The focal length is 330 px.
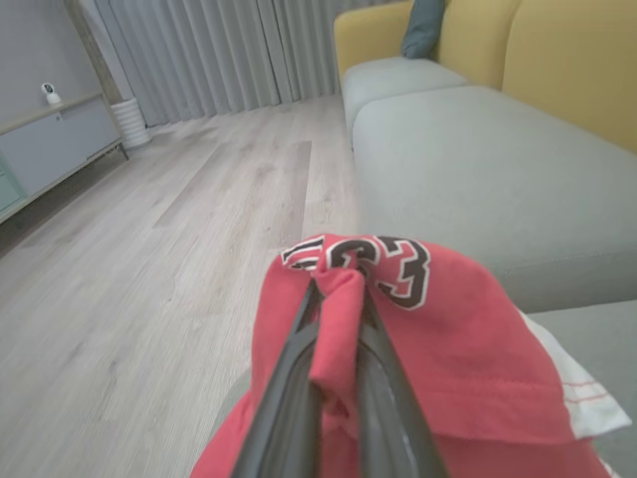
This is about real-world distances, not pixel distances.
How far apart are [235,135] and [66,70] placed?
1.397 metres

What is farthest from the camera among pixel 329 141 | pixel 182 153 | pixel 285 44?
pixel 285 44

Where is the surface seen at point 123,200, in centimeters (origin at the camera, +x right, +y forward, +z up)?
(-113.7, 193.7, 22.6)

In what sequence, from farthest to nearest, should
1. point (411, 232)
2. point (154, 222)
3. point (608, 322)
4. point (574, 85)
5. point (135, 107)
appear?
point (135, 107) > point (154, 222) > point (574, 85) > point (411, 232) > point (608, 322)

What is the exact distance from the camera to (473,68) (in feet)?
4.975

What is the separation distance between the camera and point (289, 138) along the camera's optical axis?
236.9 cm

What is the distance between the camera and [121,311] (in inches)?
43.05

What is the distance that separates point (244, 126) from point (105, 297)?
2.123 meters

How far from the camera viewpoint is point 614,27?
28.15 inches

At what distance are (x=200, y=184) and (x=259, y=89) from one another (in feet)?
6.292

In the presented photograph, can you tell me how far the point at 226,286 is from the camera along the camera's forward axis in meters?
1.092

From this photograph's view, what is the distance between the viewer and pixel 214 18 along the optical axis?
3081 millimetres

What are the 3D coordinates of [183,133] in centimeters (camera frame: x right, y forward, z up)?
(-125.0, 309.6, 97.6)

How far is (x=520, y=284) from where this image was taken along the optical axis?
45.4cm

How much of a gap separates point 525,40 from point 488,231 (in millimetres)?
1008

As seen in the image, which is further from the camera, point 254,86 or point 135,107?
point 254,86

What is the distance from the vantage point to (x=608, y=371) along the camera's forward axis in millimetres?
268

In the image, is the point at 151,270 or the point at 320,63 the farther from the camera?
the point at 320,63

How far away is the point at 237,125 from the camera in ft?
9.739

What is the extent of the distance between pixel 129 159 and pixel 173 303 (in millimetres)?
2110

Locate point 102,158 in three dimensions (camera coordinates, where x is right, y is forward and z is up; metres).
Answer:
(-1.869, 2.884, 0.699)

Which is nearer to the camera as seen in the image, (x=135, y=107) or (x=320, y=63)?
(x=135, y=107)

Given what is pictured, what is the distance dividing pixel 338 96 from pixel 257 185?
1943 mm
